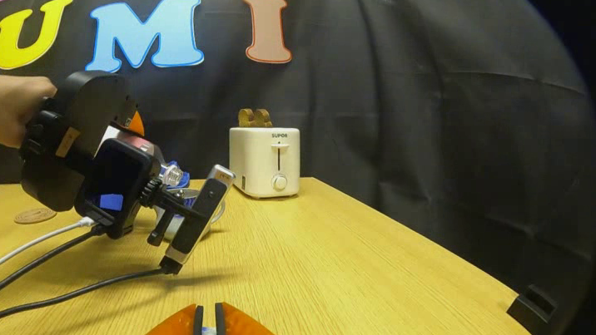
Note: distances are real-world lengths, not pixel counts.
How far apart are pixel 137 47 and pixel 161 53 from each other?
0.074 metres

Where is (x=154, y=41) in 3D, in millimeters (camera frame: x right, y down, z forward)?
(-370, -432, 607)

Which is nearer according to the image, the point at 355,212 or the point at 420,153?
the point at 355,212

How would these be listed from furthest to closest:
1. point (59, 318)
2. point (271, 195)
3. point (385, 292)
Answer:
point (271, 195) → point (385, 292) → point (59, 318)

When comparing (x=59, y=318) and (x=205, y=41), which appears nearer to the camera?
(x=59, y=318)

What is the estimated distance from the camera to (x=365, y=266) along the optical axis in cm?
30.2

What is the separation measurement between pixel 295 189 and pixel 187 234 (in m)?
0.392

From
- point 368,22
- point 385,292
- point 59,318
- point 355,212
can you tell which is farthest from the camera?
point 368,22

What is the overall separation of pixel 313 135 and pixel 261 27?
1.403 ft

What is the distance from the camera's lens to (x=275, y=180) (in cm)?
55.5

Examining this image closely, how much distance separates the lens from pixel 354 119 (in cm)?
81.8

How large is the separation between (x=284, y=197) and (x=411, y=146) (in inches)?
16.41

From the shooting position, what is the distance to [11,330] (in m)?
0.074

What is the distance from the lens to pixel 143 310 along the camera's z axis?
0.170 m

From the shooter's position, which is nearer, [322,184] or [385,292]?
[385,292]

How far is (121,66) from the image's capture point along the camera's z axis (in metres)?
0.579

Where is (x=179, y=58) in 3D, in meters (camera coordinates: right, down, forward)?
(-0.307, -0.364, 0.648)

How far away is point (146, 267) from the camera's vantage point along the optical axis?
0.798 ft

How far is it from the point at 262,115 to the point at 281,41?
1.164ft

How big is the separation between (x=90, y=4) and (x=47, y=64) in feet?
0.873

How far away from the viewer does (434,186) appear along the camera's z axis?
0.695m

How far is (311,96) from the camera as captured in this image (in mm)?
838

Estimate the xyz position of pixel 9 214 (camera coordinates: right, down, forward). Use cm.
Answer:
(-57.1, 9.8, 29.0)
